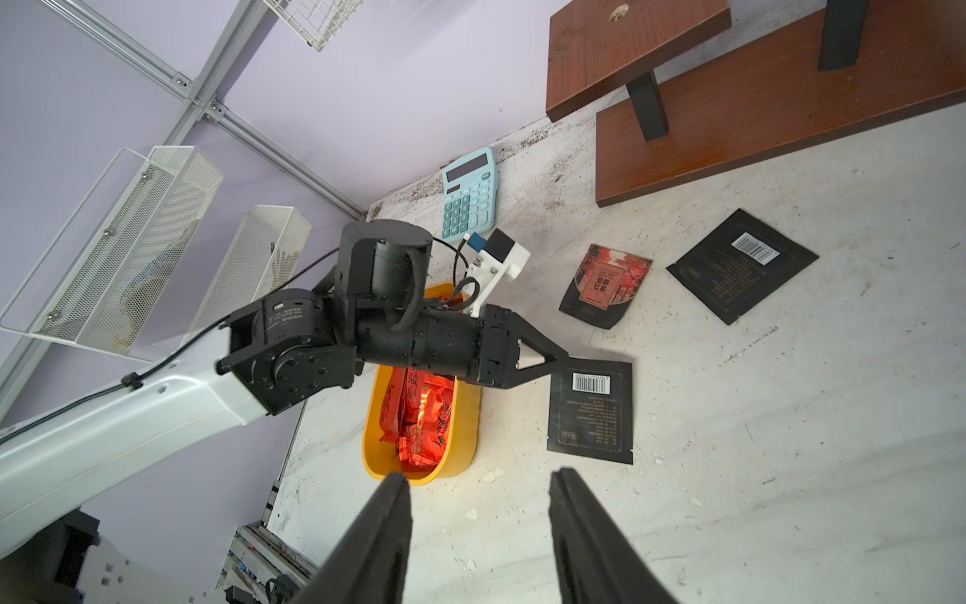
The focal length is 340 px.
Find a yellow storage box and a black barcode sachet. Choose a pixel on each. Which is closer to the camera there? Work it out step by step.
Yellow storage box: at (376, 459), depth: about 45.1 cm
Black barcode sachet: at (590, 413), depth: about 35.5 cm
Comparison: 35.5 < 45.1
Closer: black barcode sachet
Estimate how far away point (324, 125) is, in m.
0.710
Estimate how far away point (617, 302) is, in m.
0.381
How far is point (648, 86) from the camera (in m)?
0.363
